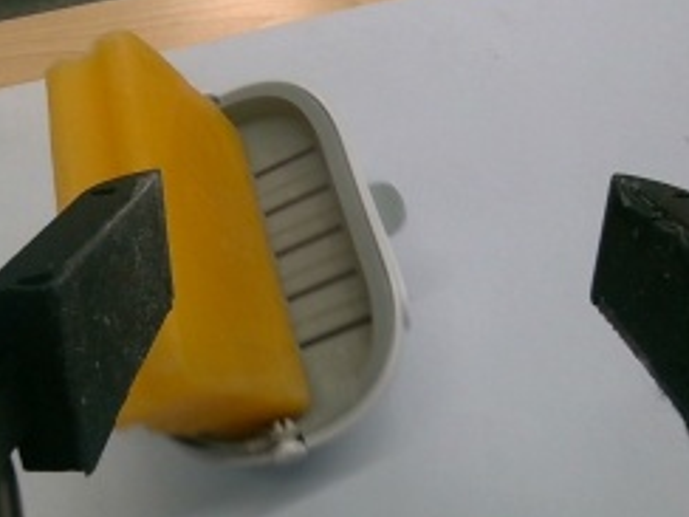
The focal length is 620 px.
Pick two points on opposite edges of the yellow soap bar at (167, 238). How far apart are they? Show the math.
Real size ~ 12.0 cm
Edge pixels: (113, 34), (221, 435)
Size in the image = sqrt((221 - 113)**2 + (435 - 34)**2) = 415 px
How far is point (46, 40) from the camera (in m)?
0.31
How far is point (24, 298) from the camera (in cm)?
7.1
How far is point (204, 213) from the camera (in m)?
0.18
